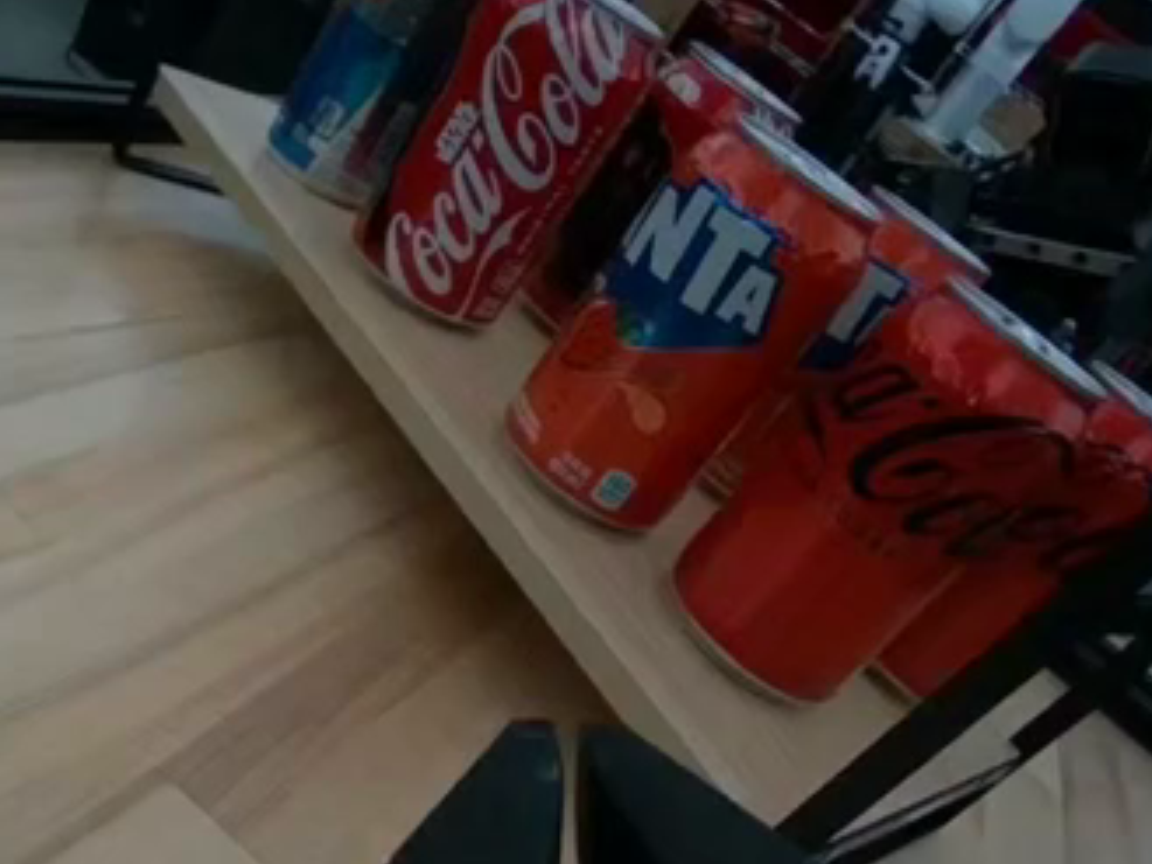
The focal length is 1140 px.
Physically, the red cola can at (926, 445) is about 12.1 cm in length.
Physically, the red canned beverage at (737, 257) is about 12.0 cm in length.
The red canned beverage at (737, 257) and the red cola can at (926, 445) are 7.3 cm apart.
For the red cola can at (926, 445), the width is 6.6 cm.
Seen from the camera, the red cola can at (926, 445) lies at a depth of 29.6 cm.
